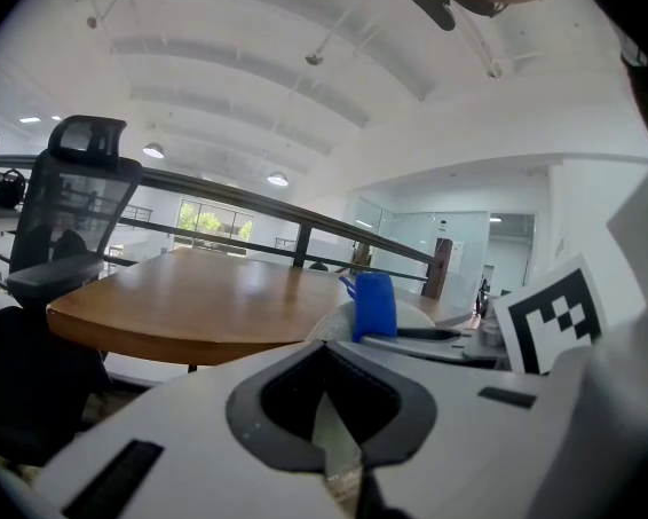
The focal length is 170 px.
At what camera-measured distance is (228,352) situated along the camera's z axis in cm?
13.5

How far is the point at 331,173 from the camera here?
158.22 inches

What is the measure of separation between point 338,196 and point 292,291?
157.46 inches

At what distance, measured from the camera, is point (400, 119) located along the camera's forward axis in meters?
2.305

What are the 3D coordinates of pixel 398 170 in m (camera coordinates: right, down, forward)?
(1.113, -1.320, 2.282)

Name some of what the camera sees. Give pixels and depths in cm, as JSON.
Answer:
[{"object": "cloth", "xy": [373, 306], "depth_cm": 17.2}]

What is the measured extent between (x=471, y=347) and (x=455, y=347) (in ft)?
0.040

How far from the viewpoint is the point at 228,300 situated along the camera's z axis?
22.8cm

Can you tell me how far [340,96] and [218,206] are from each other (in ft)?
17.857

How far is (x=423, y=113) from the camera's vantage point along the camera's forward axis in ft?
6.297

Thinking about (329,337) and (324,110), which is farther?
(324,110)

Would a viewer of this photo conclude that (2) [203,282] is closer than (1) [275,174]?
Yes

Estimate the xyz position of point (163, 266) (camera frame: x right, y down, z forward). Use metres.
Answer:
(-0.331, 0.015, 0.278)

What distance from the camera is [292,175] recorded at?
5.405m

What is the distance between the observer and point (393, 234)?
4526mm

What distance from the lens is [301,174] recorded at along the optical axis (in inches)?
207.49

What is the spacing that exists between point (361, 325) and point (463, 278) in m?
3.884
